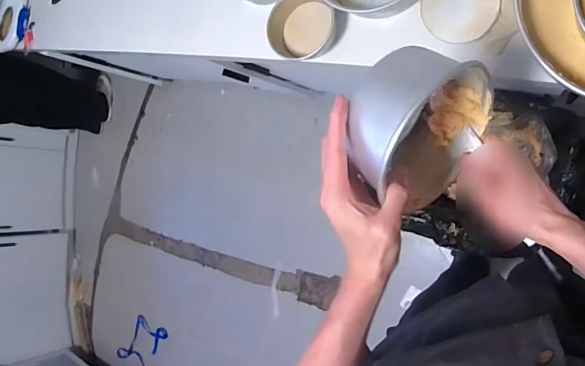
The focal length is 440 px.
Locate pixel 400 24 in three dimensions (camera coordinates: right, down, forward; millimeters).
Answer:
(178, -270, 690)

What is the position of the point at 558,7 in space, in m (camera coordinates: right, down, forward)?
(0.413, -0.275, 0.553)

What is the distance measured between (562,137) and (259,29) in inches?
27.90

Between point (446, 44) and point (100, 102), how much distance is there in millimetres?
2084

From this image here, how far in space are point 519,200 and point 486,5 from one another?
1.246 ft

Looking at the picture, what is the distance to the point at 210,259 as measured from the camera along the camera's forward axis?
192.9 cm

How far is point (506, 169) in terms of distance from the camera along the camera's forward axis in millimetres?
396

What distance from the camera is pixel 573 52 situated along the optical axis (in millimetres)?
552

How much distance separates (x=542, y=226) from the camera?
0.36m

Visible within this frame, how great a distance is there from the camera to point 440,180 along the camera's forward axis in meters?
0.45

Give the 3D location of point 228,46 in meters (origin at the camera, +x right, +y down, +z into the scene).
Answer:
(-0.163, -0.313, 1.002)

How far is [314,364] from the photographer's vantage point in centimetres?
40.0

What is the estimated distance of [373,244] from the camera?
14.56 inches

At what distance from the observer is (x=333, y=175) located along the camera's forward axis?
384mm

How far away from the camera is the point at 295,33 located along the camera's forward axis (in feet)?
2.52
